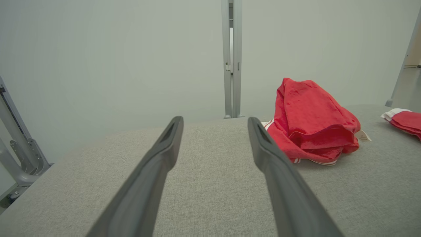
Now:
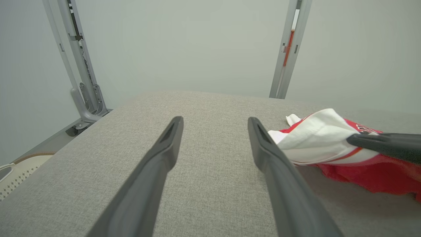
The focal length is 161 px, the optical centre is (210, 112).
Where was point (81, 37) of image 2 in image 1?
[3, 89]
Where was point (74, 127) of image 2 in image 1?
[9, 196]
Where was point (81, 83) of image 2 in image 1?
[11, 141]
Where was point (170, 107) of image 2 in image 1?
[109, 158]
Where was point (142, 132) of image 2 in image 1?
[70, 205]
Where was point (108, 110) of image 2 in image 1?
[50, 165]
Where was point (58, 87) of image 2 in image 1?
out of view
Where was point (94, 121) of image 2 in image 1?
[33, 183]
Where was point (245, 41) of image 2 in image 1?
[189, 66]
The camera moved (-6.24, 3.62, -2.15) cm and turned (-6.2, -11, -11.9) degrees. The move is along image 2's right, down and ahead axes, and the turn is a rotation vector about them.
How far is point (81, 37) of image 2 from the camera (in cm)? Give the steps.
Match in image 1: (3, 89)
Lens distortion: too large to triangulate
Depth ≈ 79.5 cm
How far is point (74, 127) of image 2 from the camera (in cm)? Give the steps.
Match in image 1: (9, 196)
Lens distortion: too large to triangulate
Depth ≈ 85.7 cm
